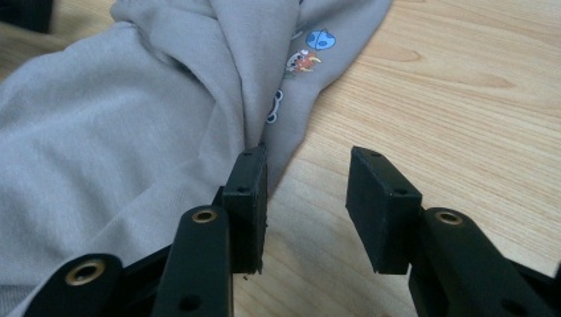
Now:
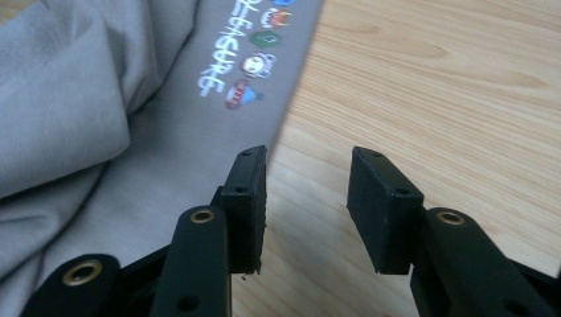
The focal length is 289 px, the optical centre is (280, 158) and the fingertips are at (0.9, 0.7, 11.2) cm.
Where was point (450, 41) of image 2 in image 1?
[425, 45]
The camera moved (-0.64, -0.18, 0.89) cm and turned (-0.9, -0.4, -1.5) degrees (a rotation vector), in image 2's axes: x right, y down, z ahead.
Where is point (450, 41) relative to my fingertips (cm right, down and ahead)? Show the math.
Same point in image 1: (425, 45)
Lens distortion: small
Without the rotation = (425, 45) rotated by (0.9, 0.4, 1.5) degrees = (431, 43)
Disparity in x = 431 − 450 = -19 px
Pixels from centre = 431 − 280 = 151 px
Depth = (focal length × move right − pixels from centre × move ahead) ÷ disparity = (289 × (-0.64) − 151 × 0.89) ÷ (-19) = (-184.96 − 134.39) ÷ (-19) = -319.35 ÷ (-19) = 16.8 cm
Right of the camera ≈ 10.0 cm
Down from the camera ≈ -6.9 cm
Offset = (right, down, depth) − fingertips = (10.0, -6.9, 16.8) − (0.9, 0.7, 11.2) = (9.1, -7.6, 5.6) cm
Would the fingertips close on that exact spot? no
